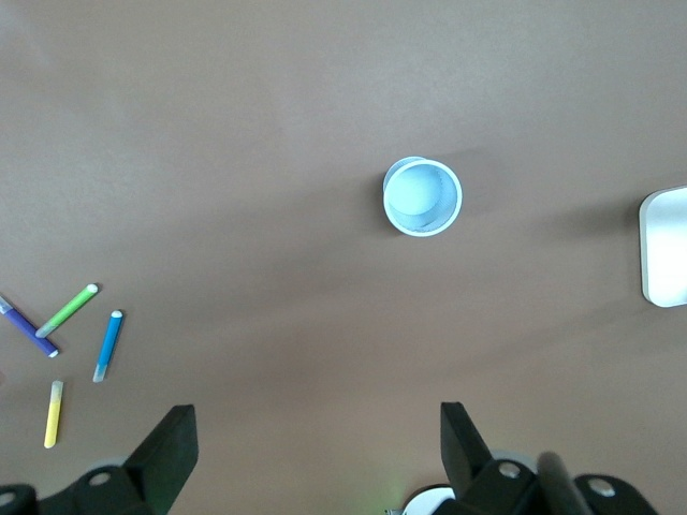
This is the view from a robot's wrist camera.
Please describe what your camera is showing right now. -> A light blue cup sits on a brownish-grey surface with four colored marker-like sticks at the left, a white rounded object at the right edge, and dark gripper parts along the bottom.
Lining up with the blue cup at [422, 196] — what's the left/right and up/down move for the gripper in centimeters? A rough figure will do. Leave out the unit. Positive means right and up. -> 12, 10
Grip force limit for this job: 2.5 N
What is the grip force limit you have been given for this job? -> 2.5 N
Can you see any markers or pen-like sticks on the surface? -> Yes, there are some.
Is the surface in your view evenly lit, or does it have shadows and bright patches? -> It has soft shadows and some brighter, shiny patches.
